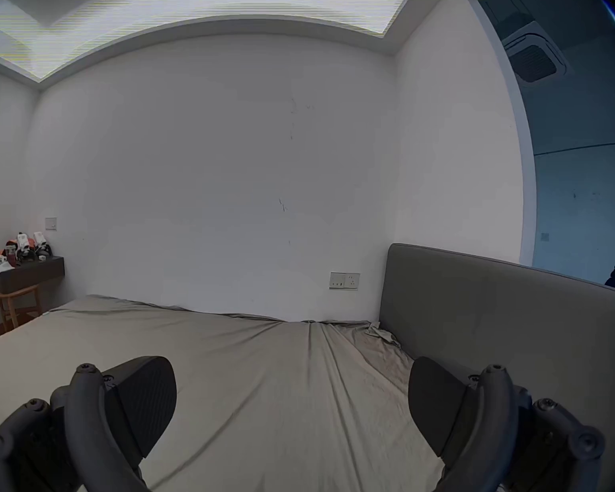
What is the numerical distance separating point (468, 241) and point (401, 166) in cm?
70.1

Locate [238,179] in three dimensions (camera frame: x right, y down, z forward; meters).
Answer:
(-0.369, -0.363, 1.159)

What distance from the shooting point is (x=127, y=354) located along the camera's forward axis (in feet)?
2.069

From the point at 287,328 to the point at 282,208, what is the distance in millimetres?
646

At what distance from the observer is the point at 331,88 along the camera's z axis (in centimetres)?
117.5

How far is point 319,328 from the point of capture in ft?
3.904

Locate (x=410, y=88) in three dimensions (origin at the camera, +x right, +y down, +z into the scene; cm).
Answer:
(64.7, -96.9, 109.1)

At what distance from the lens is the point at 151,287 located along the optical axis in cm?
113.9

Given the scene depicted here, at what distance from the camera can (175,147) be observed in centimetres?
108.2

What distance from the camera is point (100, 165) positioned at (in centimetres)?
99.9

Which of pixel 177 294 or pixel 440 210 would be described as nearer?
pixel 440 210

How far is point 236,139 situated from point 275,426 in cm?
130.2

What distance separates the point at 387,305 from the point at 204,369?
991 mm

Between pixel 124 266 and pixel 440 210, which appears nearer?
pixel 440 210

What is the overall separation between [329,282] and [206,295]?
71.6cm

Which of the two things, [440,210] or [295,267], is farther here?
[295,267]

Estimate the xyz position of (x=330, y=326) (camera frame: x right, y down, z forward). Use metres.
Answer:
(0.133, 0.455, 1.229)

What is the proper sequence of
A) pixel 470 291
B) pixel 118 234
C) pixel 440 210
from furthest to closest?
pixel 118 234 → pixel 440 210 → pixel 470 291

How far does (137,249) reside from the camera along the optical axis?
1.104 metres

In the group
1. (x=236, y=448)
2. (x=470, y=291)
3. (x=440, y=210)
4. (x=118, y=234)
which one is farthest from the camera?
(x=118, y=234)

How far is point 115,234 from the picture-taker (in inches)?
42.09

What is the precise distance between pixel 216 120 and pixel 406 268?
1305mm

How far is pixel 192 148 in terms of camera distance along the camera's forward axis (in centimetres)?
110.0
